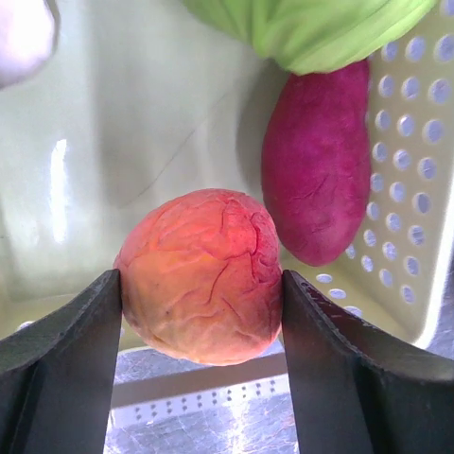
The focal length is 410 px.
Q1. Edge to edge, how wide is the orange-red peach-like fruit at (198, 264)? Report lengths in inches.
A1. 2.1

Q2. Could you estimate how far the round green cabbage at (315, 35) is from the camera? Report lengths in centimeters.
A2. 12.1

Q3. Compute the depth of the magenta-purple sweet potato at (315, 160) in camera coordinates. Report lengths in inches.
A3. 6.9

